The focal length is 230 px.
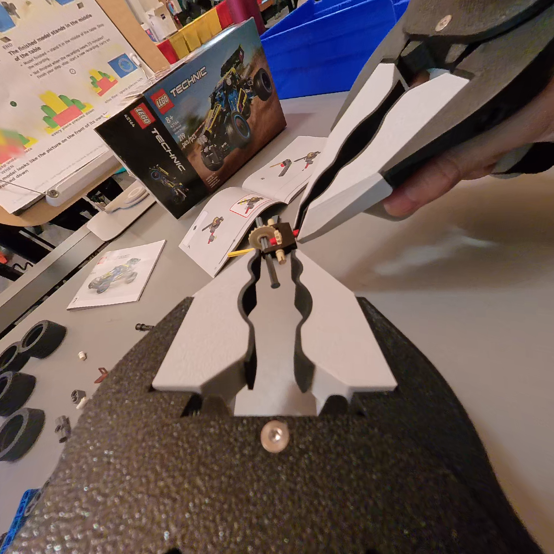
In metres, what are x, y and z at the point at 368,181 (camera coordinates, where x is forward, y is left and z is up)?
(0.111, -0.043, 0.045)

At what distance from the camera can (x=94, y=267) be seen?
384 millimetres

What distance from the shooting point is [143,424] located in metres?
0.055

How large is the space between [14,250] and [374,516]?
2.989 ft

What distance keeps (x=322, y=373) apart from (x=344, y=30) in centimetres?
48.2

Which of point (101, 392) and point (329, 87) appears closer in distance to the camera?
point (101, 392)

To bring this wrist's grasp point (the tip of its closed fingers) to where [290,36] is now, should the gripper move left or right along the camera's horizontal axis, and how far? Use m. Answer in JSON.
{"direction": "right", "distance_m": 0.023}

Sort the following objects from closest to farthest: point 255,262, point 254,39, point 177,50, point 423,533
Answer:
point 423,533 → point 255,262 → point 254,39 → point 177,50

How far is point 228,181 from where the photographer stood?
1.252ft

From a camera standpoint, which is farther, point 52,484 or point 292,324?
point 292,324

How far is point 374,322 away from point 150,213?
452 mm

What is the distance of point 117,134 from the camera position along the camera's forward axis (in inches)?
10.75

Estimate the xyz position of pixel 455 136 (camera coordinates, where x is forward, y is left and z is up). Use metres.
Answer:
(0.089, -0.068, 0.054)

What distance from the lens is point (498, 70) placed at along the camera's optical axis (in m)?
0.079

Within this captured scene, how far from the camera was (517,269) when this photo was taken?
156 millimetres

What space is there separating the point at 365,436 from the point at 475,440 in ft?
0.088

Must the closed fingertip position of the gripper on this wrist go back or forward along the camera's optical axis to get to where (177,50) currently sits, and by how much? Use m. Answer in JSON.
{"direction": "forward", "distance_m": 1.264}

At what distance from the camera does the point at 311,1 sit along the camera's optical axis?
0.498 metres

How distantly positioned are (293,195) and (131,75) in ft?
1.050

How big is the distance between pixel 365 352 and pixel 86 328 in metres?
0.349

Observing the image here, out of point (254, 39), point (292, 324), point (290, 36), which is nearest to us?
point (292, 324)

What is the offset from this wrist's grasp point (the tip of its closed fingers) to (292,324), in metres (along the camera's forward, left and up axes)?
(0.042, -0.013, -0.054)

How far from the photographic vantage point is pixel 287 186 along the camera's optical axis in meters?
0.304

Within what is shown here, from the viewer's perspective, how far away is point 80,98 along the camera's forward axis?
1.074ft

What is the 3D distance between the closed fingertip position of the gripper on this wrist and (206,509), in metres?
0.125

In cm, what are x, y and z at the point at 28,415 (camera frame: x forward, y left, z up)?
(22.4, 23.9, -13.3)

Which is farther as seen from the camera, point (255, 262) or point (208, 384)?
point (255, 262)
